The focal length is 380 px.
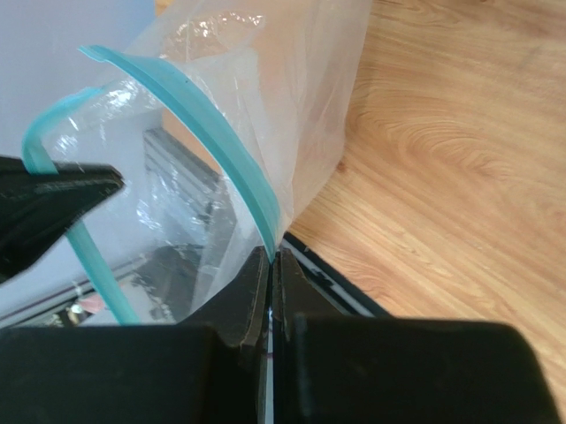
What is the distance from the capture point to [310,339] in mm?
34

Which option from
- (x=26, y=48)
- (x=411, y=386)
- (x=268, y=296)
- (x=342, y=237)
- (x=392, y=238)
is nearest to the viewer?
(x=411, y=386)

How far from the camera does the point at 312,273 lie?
1.469 feet

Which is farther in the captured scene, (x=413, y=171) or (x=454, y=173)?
(x=413, y=171)

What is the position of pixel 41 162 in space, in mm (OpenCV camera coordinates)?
(-127, -26, 194)

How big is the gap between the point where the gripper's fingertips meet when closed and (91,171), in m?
0.126

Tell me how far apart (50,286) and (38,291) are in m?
0.022

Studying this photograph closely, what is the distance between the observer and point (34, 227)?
20.5 cm

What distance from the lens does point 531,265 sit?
26.0 cm

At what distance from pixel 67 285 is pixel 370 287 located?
2.006ft

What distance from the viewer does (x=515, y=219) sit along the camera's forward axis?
25.7 centimetres

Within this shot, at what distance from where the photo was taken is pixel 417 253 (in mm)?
326

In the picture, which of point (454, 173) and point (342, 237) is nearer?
point (454, 173)

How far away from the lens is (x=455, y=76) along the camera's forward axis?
252 mm

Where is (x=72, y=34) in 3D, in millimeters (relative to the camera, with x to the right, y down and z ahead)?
(-285, -241, 501)

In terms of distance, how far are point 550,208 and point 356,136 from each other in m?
0.150

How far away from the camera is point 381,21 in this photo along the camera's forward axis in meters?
0.276

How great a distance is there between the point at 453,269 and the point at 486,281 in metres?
0.025

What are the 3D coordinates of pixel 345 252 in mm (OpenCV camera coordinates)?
(63, 41, 392)

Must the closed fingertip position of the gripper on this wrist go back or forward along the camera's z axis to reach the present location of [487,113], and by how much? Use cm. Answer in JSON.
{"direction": "forward", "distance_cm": 9.7}

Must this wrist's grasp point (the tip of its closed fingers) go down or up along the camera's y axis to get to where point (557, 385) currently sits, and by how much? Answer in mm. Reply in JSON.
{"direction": "down", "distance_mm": 108}

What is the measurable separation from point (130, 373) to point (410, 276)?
13.27 inches

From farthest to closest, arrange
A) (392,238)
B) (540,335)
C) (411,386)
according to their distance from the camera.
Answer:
(392,238)
(540,335)
(411,386)

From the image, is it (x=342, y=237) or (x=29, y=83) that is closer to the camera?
(x=342, y=237)

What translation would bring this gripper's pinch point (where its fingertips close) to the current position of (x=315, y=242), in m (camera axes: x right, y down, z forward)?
(0.041, 0.017, 0.273)

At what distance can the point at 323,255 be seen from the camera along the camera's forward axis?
42.0 centimetres

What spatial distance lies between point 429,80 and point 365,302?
0.227m
